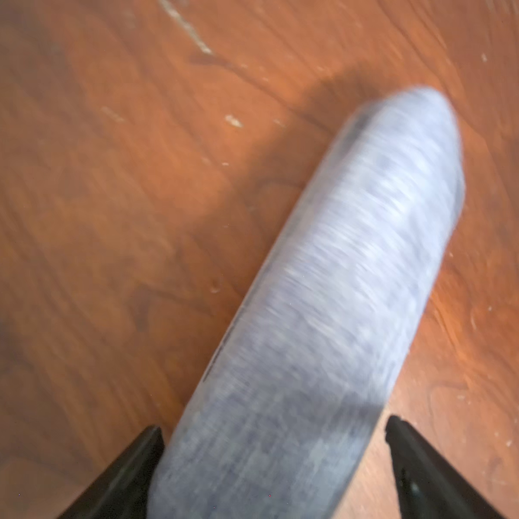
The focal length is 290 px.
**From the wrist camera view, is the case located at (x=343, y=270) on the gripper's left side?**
no

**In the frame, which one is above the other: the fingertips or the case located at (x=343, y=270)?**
the case located at (x=343, y=270)

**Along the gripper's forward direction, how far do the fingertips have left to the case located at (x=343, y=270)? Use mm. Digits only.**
16

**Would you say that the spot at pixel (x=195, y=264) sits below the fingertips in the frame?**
no

